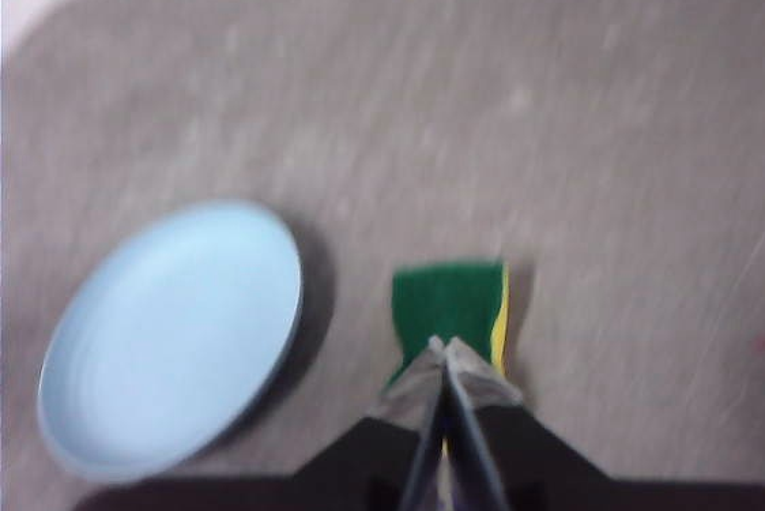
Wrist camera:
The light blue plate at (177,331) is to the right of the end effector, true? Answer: no
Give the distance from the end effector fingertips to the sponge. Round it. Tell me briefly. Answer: approx 8 inches
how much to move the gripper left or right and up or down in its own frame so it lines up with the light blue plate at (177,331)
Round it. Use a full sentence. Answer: It's 7 inches left and 6 inches down in the gripper's frame.
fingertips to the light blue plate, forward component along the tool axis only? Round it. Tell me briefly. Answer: Around 11 inches forward.
